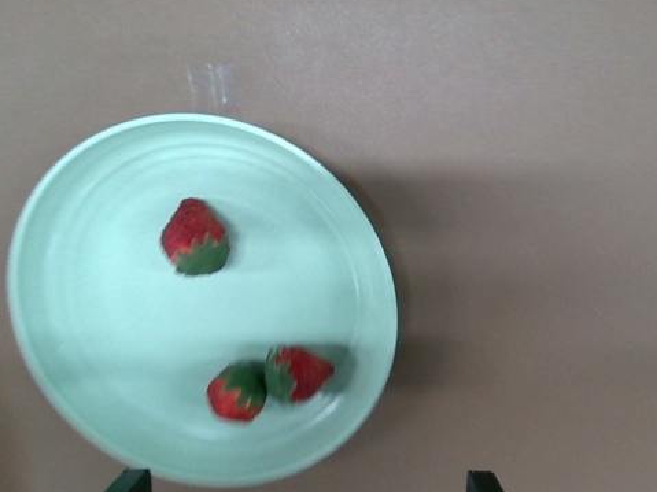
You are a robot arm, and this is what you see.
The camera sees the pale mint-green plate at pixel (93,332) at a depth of 29.2 cm.
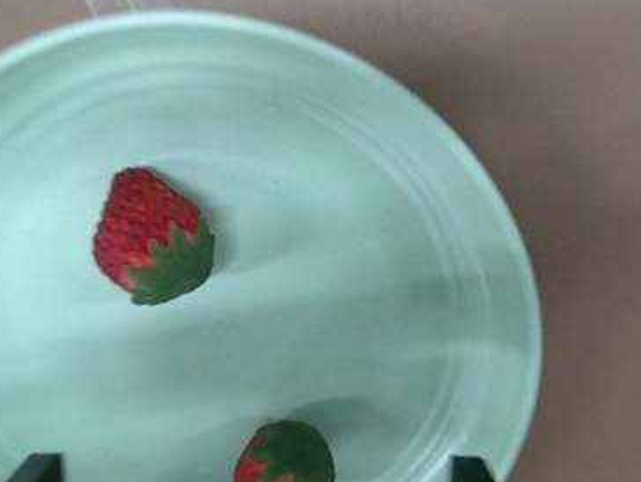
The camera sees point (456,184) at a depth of 18.6 cm.
